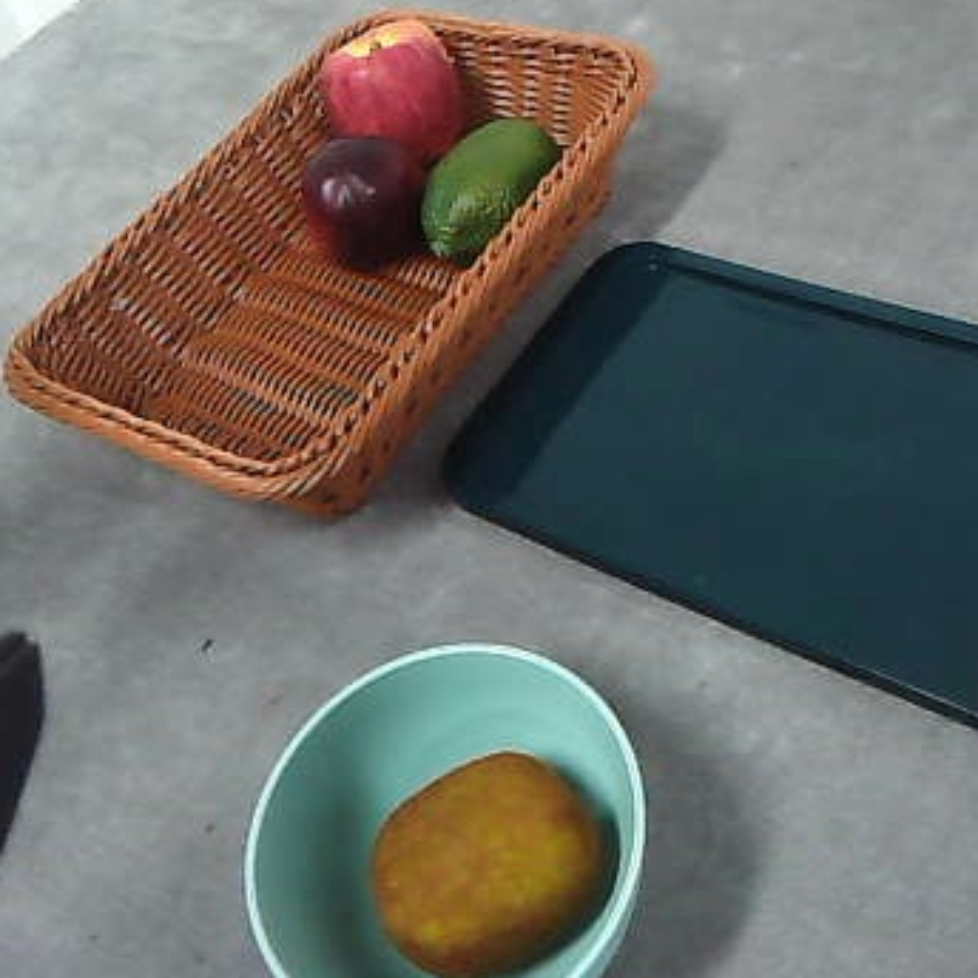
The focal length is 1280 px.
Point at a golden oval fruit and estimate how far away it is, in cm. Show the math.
Pixel: (484, 862)
Edge pixels: (380, 922), (594, 815)
Size in pixels = sqrt((594 - 380)**2 + (922 - 815)**2) = 239 px
Actual size ~ 7.0 cm
Distance from the camera = focal length * actual size / size in pixels = 1280 * 7.0 / 239 = 37.5 cm
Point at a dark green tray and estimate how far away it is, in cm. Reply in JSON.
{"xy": [837, 461], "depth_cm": 49.4}
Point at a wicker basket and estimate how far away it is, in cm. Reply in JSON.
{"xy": [191, 353], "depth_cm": 61.5}
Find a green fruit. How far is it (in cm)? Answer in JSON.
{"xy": [484, 189], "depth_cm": 57.7}
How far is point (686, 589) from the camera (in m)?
0.47
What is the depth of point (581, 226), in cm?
61.4
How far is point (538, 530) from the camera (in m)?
0.50
